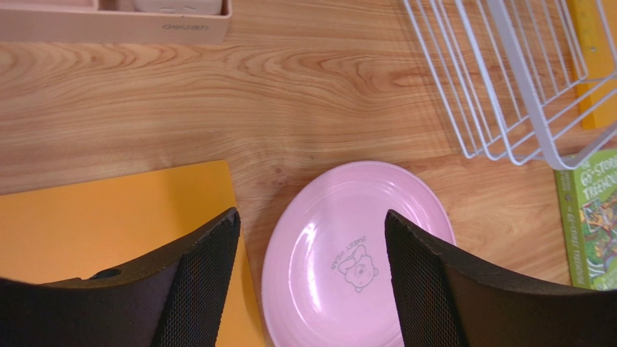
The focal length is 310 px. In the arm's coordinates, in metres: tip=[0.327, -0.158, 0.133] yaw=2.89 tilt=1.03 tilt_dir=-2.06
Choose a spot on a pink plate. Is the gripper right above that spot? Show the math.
Pink plate: pixel (326, 286)
Going straight down, the gripper lands at: (256, 213)
Error right in the image: about 0.064 m
Error up in the image: about -0.063 m
Image right, in the arm's axes = (cos(yaw), sin(yaw)) = (cos(2.89), sin(2.89)) = (-0.969, 0.249)
Image up, in the arm's axes = (-sin(yaw), cos(yaw)) = (-0.249, -0.969)
Move = error right * image right + error up * image up = 0.064 * (-0.969, 0.249) + (-0.063) * (-0.249, -0.969) = (-0.046, 0.077) m
Goal = tip + move = (0.327, -0.158) + (-0.046, 0.077) = (0.281, -0.081) m
Distance to move = sqrt((-0.046)^2 + 0.077^2) = 0.090 m
Lined up (within 0.02 m)? 0.090 >= 0.02, so no
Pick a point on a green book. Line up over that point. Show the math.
Green book: pixel (585, 183)
Going straight down, the gripper lands at: (256, 213)
Error right in the image: about 0.434 m
Error up in the image: about 0.043 m
Image right, in the arm's axes = (cos(yaw), sin(yaw)) = (cos(2.89), sin(2.89)) = (-0.969, 0.249)
Image up, in the arm's axes = (-sin(yaw), cos(yaw)) = (-0.249, -0.969)
Move = error right * image right + error up * image up = 0.434 * (-0.969, 0.249) + 0.043 * (-0.249, -0.969) = (-0.431, 0.066) m
Goal = tip + move = (0.327, -0.158) + (-0.431, 0.066) = (-0.104, -0.092) m
Distance to move = sqrt((-0.431)^2 + 0.066^2) = 0.436 m
Lined up before moving (within 0.02 m)? 0.436 >= 0.02, so no
